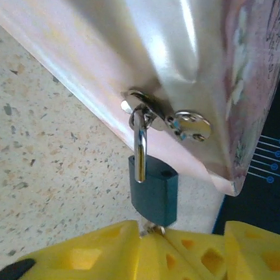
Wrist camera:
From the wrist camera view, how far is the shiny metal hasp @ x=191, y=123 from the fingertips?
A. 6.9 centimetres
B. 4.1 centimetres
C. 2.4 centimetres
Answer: B.
